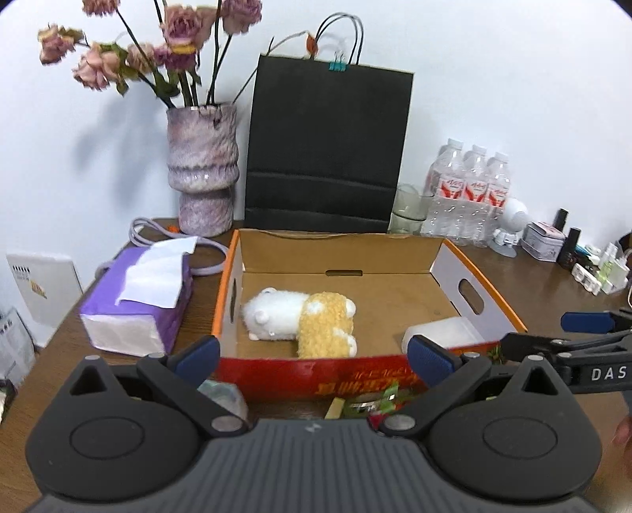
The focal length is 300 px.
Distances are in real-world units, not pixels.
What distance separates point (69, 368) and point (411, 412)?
363mm

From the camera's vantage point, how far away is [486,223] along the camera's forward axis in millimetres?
596

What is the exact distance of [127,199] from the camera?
1.920 feet

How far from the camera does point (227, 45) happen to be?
1.072 ft

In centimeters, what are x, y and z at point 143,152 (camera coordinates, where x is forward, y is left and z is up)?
(53.4, 37.4, 24.7)

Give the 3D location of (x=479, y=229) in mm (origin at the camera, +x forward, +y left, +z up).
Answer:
(596, -379, 84)

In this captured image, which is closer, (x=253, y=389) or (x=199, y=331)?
(x=253, y=389)

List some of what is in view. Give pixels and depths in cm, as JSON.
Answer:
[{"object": "open box", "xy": [431, 241], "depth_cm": 44.8}, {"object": "purple tissue pack", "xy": [139, 299], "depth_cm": 25.5}, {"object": "black paper bag", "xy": [327, 157], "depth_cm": 45.9}]

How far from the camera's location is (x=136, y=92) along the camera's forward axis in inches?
18.18

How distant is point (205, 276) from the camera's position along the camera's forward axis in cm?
42.4

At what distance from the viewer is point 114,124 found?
0.490 metres

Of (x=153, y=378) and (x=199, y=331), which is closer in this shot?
(x=153, y=378)

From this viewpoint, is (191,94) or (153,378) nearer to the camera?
(153,378)

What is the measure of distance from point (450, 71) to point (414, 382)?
575mm

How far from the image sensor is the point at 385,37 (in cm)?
42.9

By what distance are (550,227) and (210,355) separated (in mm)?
853

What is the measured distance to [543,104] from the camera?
1.535 ft

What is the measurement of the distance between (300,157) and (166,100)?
24.9 cm
